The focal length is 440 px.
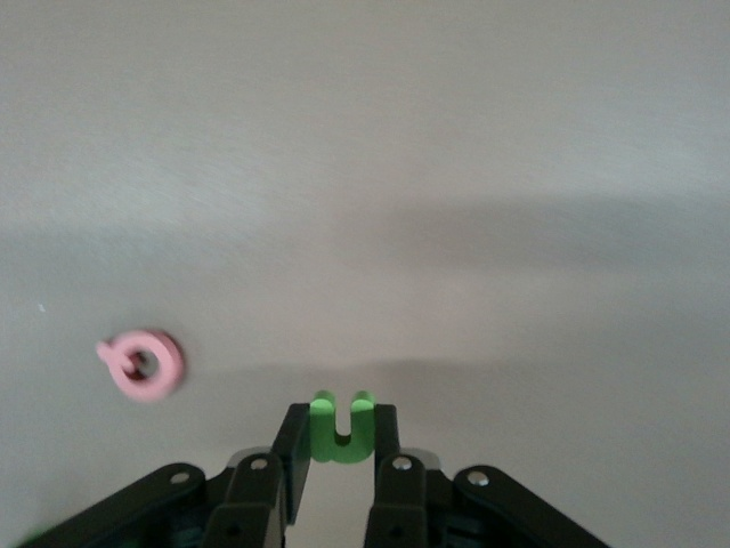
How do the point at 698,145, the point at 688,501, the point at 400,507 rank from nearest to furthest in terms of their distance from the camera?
the point at 400,507 → the point at 698,145 → the point at 688,501

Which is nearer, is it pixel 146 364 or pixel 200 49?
pixel 200 49

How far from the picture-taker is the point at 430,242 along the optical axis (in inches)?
7.85

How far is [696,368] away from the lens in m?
0.201

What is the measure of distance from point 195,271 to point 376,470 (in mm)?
131

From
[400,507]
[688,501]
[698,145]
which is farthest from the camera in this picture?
[688,501]

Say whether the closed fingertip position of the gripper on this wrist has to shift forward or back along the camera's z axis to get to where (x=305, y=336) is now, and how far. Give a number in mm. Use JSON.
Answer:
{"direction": "forward", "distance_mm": 44}

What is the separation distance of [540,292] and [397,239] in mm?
69

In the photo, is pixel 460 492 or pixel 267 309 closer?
pixel 460 492

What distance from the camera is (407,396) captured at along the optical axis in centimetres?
21.0

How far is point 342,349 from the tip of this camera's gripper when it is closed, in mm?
52

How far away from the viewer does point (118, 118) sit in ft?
0.650

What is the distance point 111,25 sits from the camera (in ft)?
0.633

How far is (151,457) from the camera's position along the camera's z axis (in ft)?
0.725

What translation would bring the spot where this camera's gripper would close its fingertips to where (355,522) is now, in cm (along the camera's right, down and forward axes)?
(0.4, 6.0, 5.6)

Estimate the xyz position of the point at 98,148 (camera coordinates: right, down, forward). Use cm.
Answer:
(-12.4, -5.9, 20.1)

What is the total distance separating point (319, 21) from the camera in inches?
7.43

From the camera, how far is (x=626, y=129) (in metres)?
0.189

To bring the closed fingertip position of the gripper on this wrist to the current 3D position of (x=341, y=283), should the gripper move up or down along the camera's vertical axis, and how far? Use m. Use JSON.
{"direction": "up", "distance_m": 0.060}

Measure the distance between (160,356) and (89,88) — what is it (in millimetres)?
125

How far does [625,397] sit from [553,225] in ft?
0.290

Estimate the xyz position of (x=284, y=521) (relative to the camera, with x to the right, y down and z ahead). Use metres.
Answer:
(-0.023, 0.067, 0.121)

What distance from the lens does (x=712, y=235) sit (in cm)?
19.3

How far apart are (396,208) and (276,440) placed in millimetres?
110

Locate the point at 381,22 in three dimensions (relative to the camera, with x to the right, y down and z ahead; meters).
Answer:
(0.005, -0.110, 0.188)

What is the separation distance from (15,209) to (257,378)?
0.455 feet
